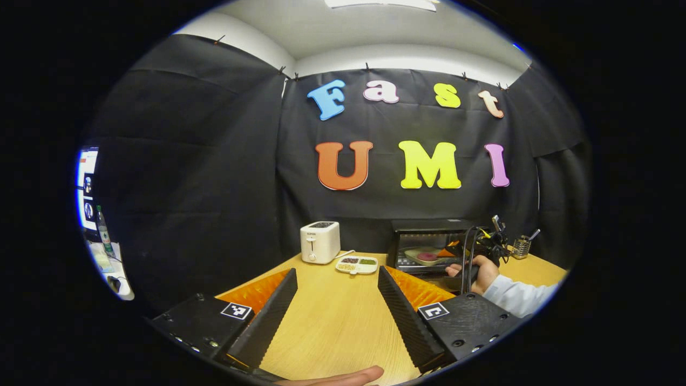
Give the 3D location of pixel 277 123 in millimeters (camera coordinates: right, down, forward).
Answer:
(-379, -460, 876)

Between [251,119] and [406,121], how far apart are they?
0.837 meters

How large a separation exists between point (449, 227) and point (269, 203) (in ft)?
2.680

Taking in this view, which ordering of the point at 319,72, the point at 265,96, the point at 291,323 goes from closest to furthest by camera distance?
1. the point at 291,323
2. the point at 265,96
3. the point at 319,72

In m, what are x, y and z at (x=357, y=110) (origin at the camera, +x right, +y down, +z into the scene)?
(0.087, -0.544, 0.904)

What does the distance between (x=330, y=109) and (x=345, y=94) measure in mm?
161

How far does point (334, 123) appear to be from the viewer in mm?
922

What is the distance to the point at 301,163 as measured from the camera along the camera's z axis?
0.891 metres

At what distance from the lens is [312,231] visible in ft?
1.909

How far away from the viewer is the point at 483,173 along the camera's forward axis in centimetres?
68.9

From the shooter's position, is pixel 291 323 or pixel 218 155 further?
pixel 218 155

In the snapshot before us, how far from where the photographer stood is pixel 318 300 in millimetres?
350

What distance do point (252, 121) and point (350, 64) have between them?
86.6cm

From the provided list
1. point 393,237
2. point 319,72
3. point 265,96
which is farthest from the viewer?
point 319,72

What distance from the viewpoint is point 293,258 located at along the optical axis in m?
0.627

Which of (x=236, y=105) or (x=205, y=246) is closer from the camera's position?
(x=205, y=246)

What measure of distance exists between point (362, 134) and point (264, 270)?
99.8cm

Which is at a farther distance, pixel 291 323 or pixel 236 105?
pixel 236 105

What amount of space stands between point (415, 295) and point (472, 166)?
3.068 ft

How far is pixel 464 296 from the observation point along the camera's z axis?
62 millimetres

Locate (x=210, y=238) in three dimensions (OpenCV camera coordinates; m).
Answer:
(-0.590, 0.231, 0.579)

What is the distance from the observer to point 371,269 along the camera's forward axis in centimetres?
52.6

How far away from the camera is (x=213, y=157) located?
593 millimetres
